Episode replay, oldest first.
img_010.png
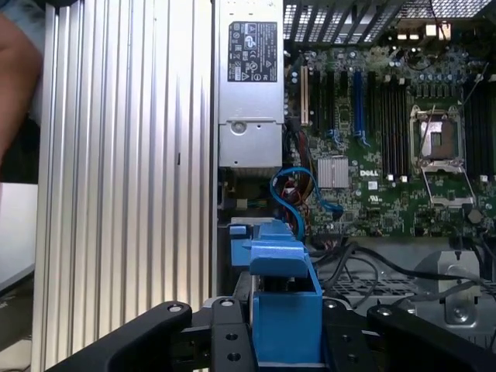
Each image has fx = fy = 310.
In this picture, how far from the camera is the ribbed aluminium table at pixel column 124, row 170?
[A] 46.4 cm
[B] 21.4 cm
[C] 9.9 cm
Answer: A
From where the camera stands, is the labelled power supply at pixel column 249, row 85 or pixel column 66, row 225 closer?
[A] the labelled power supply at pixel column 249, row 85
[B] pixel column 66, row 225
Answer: A
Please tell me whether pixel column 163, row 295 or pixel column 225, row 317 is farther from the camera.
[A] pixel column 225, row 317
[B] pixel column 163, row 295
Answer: B
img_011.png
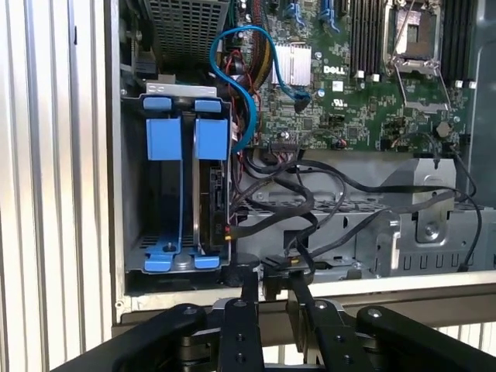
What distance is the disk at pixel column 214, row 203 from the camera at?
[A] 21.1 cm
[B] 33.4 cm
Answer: A
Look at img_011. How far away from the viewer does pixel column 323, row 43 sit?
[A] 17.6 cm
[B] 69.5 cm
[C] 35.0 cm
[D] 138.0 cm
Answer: C
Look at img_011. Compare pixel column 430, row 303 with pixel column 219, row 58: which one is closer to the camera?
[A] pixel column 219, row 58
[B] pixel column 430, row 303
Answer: B
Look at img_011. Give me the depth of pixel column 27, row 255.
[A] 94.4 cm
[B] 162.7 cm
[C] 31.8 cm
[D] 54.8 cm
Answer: C
